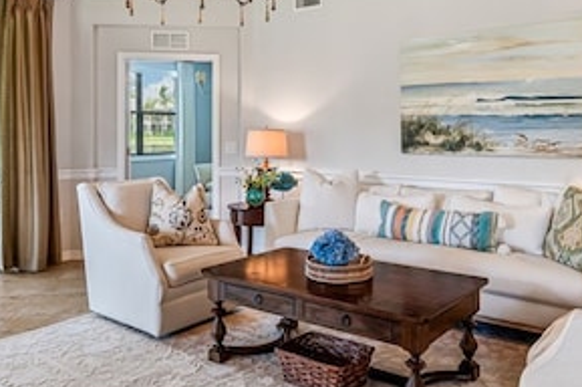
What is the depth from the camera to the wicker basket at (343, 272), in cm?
289.6
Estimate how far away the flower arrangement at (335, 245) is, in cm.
292.3
